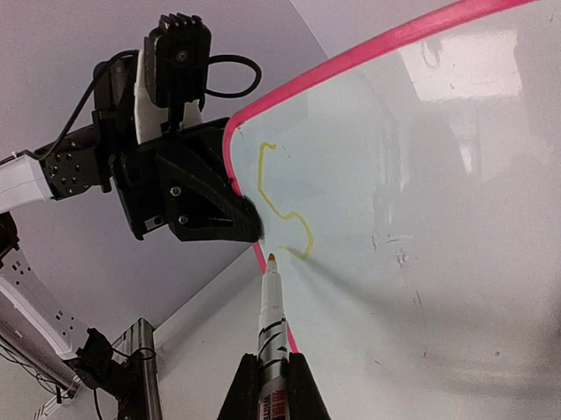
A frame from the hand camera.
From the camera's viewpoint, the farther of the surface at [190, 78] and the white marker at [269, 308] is the surface at [190, 78].
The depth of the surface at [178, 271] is 65.6 cm.
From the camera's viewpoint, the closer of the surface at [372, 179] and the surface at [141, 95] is the surface at [372, 179].
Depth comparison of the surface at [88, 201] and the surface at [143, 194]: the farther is the surface at [88, 201].
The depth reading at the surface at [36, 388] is 55.9 cm.
